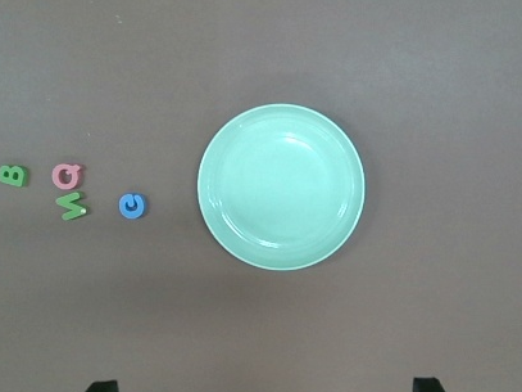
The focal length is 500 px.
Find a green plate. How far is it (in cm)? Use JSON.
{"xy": [282, 187], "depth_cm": 60.9}
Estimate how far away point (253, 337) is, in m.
0.640
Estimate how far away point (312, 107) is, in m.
0.596
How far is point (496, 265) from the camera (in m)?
0.618
